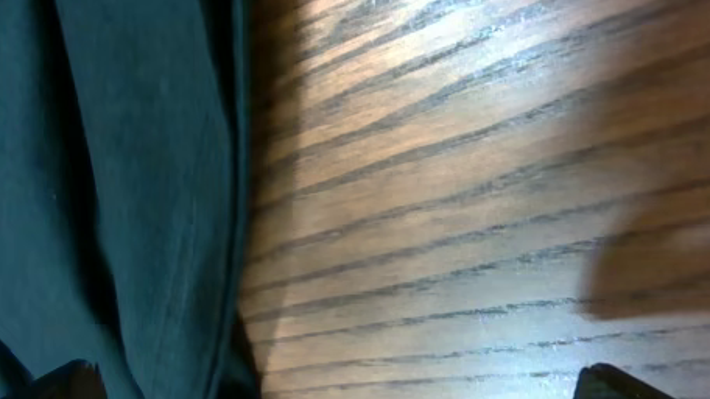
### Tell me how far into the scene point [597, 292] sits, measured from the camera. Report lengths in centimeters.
10.6 centimeters.

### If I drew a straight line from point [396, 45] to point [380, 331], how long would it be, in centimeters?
7.1 centimeters.

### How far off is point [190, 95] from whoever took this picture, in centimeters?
11.7 centimeters.

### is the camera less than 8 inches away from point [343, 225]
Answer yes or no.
Yes.

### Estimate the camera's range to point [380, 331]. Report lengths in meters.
0.132 meters.

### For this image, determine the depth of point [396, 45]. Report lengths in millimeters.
104 millimeters.

